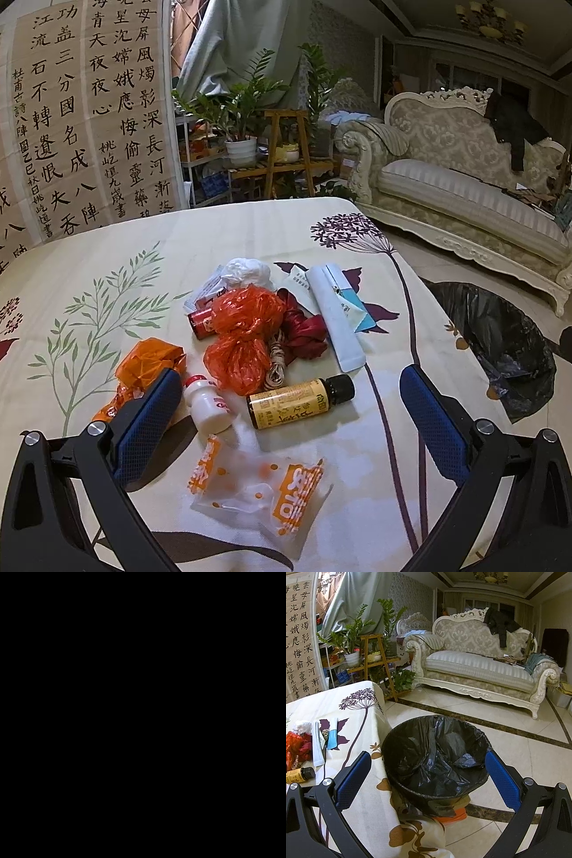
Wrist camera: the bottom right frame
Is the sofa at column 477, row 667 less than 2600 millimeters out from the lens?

yes

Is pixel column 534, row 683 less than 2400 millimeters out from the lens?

yes

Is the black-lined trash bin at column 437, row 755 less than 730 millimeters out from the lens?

yes

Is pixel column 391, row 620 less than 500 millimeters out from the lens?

no

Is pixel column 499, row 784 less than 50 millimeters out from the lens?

no

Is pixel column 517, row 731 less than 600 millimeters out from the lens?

no

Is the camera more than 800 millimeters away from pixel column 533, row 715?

yes

